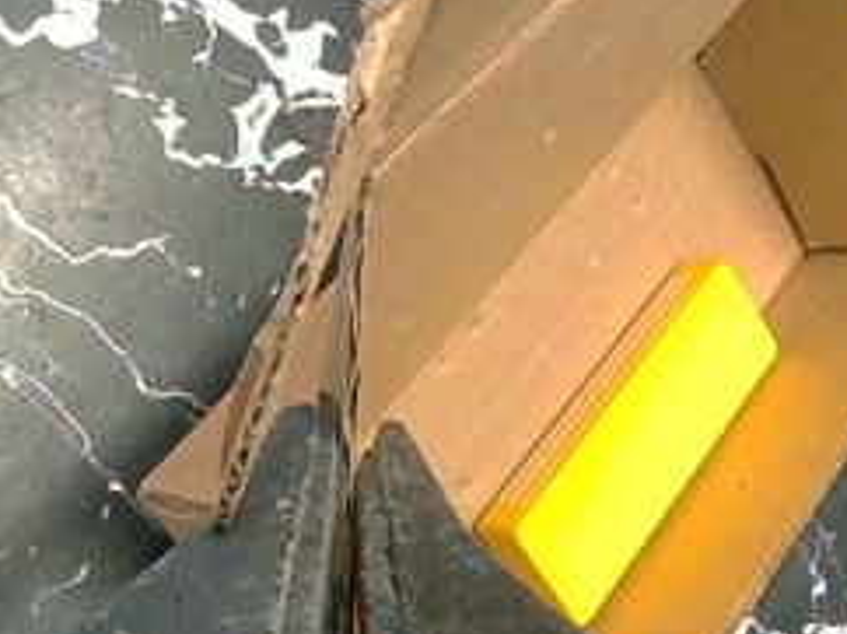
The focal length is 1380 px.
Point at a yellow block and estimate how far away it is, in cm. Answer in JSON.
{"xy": [572, 520], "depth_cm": 28.8}
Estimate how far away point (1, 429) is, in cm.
26.5
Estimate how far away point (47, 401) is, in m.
0.269
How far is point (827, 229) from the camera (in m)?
0.343
